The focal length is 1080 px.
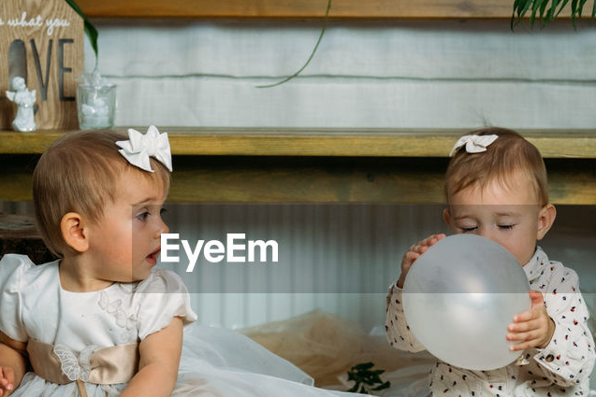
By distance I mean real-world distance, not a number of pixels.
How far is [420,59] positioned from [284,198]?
578mm

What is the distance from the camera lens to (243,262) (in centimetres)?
263

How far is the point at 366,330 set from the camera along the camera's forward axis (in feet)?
8.48

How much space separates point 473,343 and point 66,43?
123 centimetres

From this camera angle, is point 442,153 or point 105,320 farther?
point 442,153

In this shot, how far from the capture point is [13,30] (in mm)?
2265

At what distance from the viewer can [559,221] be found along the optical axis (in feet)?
8.53

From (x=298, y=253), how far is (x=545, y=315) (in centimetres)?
115

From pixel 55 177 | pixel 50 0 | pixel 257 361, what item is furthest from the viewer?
pixel 50 0

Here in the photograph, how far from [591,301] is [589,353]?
0.91 m

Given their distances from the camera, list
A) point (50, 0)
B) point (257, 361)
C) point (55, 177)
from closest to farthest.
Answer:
point (55, 177), point (257, 361), point (50, 0)

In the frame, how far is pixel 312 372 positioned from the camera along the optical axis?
2.30m

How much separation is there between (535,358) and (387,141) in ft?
2.03

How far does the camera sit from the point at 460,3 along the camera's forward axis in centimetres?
245

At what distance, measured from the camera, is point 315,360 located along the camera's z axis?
2.35 metres

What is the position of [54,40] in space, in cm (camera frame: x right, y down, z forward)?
(-51, -33, 227)

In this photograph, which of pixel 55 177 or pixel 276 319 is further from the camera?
pixel 276 319

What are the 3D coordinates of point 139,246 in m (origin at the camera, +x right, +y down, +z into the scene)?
(-0.23, 0.07, 1.54)

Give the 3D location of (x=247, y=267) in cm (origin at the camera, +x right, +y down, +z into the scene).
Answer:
(-12, 17, 263)

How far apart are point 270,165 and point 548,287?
702 mm

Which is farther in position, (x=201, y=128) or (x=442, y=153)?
(x=201, y=128)

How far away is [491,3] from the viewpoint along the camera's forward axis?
244cm

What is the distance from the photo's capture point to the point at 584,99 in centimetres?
255
